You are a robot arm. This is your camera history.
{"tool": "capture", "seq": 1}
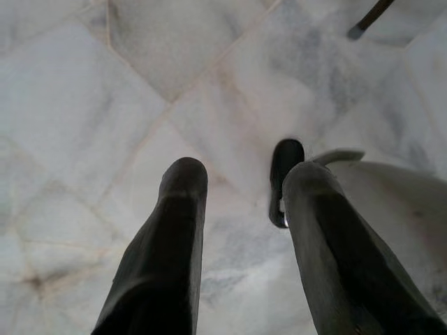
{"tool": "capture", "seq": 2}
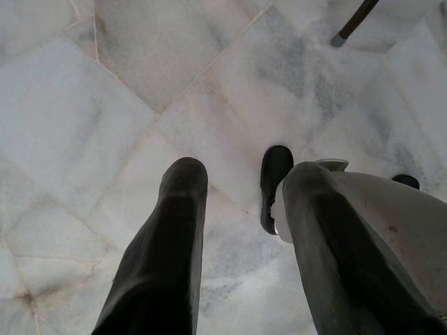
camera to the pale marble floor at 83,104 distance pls 0.594 m.
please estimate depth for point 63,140 0.601 m.
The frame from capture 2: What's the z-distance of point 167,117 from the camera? 0.604 m.
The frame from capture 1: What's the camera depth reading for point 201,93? 0.593 m.
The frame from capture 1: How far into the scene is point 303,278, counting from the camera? 0.081 m.
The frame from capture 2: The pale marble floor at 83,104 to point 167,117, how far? 0.180 m.
